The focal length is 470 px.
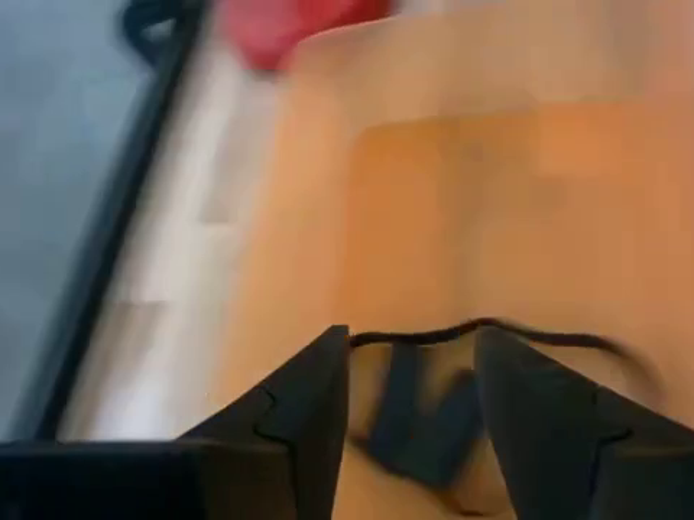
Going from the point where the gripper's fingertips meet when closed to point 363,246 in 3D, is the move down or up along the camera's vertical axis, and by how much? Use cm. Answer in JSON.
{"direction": "up", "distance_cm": 2.8}

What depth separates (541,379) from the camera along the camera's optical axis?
7.5 centimetres

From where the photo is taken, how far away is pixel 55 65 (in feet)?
7.326

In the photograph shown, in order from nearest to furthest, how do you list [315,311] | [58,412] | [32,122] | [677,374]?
[677,374], [315,311], [58,412], [32,122]

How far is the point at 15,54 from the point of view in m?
2.430

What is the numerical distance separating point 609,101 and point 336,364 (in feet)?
0.786

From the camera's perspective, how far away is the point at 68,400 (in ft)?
0.958

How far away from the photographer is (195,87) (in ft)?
1.264

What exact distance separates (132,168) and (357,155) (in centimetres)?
17.2

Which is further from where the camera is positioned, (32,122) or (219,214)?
(32,122)

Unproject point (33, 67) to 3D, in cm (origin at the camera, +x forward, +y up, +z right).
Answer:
(231.1, 92.5, -149.7)

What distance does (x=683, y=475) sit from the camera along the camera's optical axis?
0.142 ft

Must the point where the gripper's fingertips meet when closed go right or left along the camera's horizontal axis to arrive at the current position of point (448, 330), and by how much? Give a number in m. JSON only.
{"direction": "right", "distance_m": 0.032}

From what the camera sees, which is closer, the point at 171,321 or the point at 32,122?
the point at 171,321

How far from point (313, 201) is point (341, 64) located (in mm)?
80

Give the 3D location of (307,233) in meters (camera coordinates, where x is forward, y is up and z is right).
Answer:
(0.280, 0.016, -0.023)

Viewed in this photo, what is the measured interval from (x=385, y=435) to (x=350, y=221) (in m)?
0.125

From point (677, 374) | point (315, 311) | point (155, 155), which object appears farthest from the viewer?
point (155, 155)

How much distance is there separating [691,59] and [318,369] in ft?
0.906

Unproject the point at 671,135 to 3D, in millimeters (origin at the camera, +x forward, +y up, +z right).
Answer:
(225, 63, 163)

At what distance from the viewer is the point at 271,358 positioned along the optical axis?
25.4 cm

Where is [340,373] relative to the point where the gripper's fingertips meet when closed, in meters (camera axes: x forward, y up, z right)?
(-0.024, 0.000, -0.017)

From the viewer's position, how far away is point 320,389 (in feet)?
0.239

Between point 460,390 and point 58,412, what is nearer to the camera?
point 460,390

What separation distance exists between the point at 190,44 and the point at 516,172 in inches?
11.96

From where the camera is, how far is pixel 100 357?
11.75 inches

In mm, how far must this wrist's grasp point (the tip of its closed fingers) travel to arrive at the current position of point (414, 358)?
105
